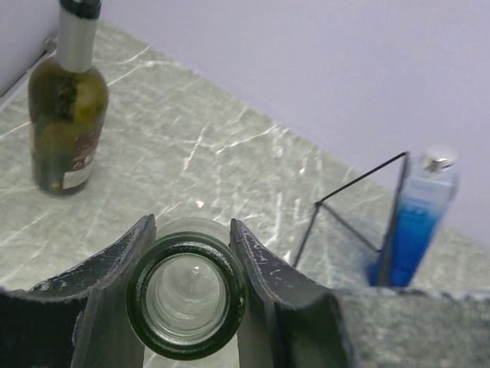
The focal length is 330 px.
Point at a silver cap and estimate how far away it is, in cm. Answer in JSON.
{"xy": [439, 157], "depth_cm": 40.9}
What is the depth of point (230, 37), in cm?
60.1
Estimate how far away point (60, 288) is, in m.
0.071
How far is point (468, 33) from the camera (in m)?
0.488
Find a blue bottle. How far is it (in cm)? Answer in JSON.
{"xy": [430, 187], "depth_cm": 43.4}
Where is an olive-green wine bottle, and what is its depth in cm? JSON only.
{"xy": [67, 86], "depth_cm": 29.0}
